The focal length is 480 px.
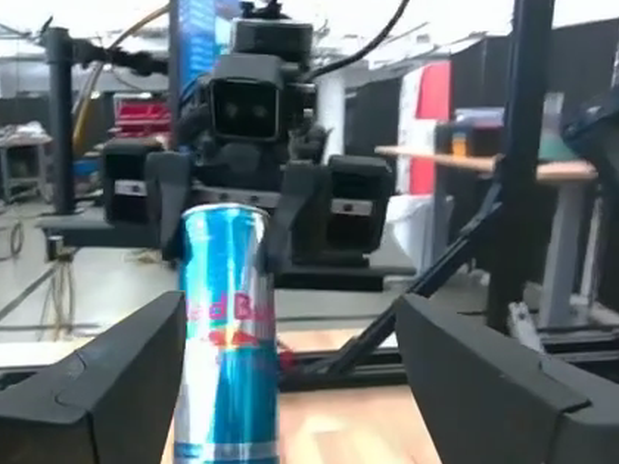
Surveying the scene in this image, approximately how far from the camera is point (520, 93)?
0.588m

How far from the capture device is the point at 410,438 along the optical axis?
1.763 feet

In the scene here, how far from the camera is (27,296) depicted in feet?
9.711

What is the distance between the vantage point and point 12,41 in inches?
171.66

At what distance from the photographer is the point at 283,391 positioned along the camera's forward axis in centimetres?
60.8

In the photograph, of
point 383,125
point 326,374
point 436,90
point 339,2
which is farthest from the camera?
point 383,125

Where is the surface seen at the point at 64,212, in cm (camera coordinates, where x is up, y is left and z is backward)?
(4.2, 54.0, -98.9)

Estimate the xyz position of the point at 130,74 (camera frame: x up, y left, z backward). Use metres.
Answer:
(0.357, 0.405, -1.033)

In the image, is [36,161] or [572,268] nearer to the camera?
[572,268]

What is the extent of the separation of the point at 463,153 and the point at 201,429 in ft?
8.773

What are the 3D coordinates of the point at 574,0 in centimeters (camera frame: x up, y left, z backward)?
(150.0, -169.5, -329.7)

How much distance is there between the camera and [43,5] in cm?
420.5

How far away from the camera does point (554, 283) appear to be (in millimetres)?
2363

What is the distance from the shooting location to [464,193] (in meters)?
3.389

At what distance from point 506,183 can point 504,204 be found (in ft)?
0.083

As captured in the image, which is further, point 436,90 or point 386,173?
point 436,90

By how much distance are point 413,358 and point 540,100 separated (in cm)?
57.9

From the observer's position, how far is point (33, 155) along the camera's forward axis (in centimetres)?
497.7

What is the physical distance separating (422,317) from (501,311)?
0.608m

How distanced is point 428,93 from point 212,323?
4217 mm

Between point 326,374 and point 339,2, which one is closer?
point 326,374

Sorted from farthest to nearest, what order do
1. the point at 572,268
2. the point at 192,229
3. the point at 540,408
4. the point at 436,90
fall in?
the point at 436,90, the point at 572,268, the point at 192,229, the point at 540,408
